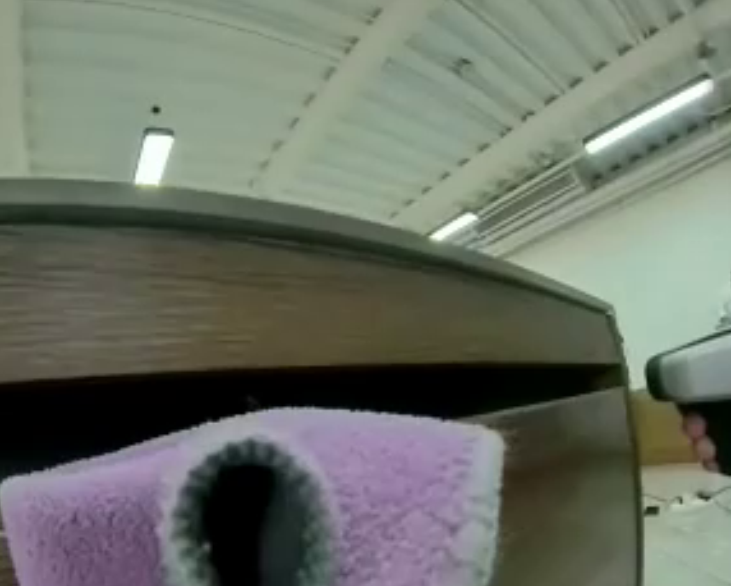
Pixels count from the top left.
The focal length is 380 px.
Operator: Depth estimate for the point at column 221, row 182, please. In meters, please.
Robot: 3.29 metres
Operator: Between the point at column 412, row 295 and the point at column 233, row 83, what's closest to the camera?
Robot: the point at column 412, row 295
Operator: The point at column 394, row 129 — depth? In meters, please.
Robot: 3.32 metres
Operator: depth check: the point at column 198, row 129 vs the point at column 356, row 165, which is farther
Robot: the point at column 356, row 165
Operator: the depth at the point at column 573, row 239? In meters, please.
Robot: 4.55 metres
